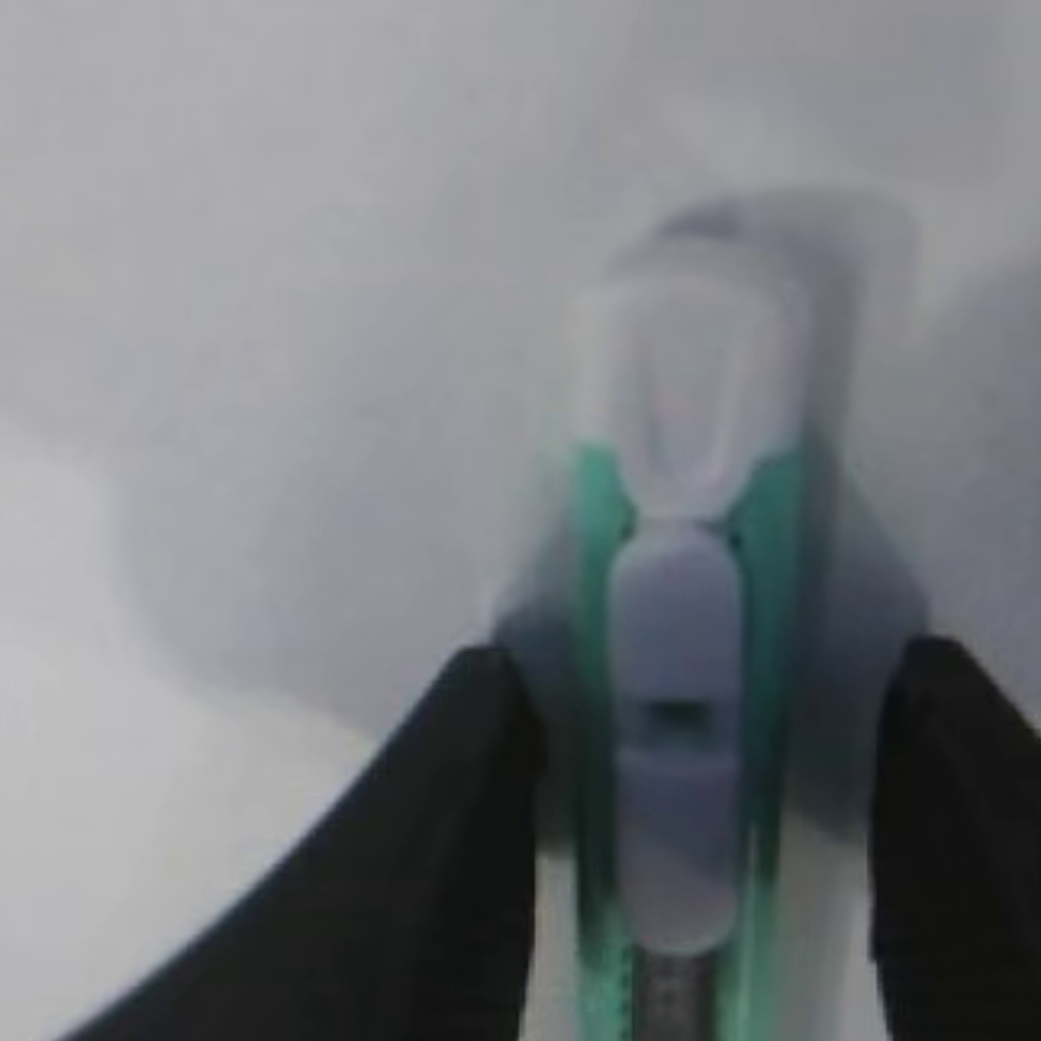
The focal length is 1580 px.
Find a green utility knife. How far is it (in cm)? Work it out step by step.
Location: (697, 323)
Edge pixels: (580, 712), (783, 721)
Apparent size = √((783 − 580)² + (721 − 712)²) = 203 px
Physical size ≈ 1.4 cm
Depth = focal length × physical size / apparent size = 1580 × 1.4 / 203 = 10.9 cm
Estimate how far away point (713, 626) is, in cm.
10.4
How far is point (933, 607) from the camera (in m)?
0.118
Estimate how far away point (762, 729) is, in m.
0.111
